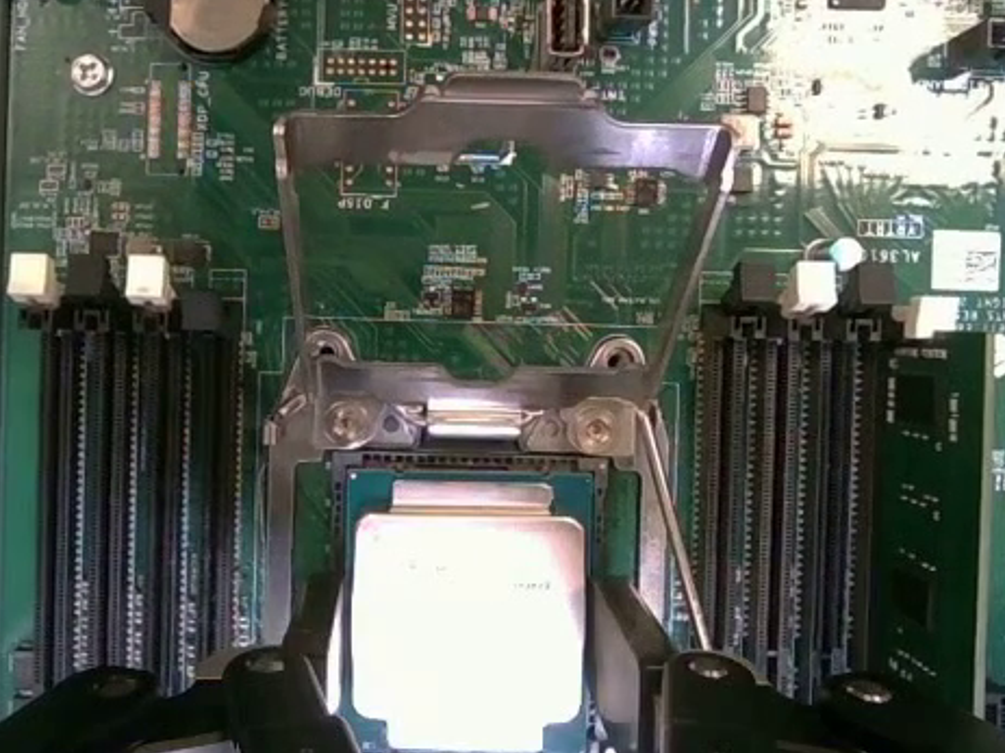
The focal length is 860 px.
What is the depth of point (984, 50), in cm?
15.5
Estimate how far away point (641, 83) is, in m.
0.164
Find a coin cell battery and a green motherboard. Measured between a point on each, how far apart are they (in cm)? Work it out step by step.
Coin cell battery: at (213, 1), depth ~ 16.0 cm
Green motherboard: at (730, 1), depth ~ 16.4 cm
Difference across the image ~ 9.9 cm
Depth difference = 16.4 - 16.0 = 0.4 cm
Distance = sqrt(difference across the image**2 + depth difference**2) = sqrt(9.9**2 + 0.4**2) = 9.9 cm
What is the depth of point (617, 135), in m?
0.112
